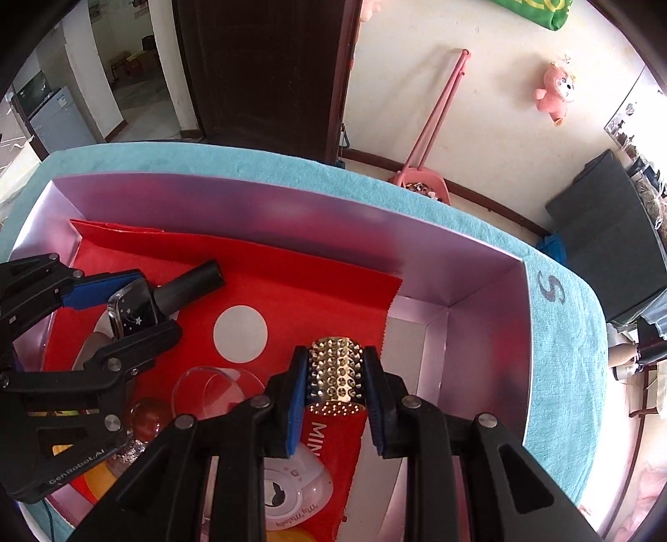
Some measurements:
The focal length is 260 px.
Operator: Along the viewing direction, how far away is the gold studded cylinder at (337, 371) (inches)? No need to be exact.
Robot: 4 inches
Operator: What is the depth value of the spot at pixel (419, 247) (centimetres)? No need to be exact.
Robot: 10 centimetres
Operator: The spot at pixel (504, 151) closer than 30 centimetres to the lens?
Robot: no
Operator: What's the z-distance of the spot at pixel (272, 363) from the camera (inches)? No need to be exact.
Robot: 5 inches
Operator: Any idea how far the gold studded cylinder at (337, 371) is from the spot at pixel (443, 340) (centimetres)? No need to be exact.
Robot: 8 centimetres
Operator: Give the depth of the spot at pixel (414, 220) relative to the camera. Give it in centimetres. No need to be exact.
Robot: 9 centimetres
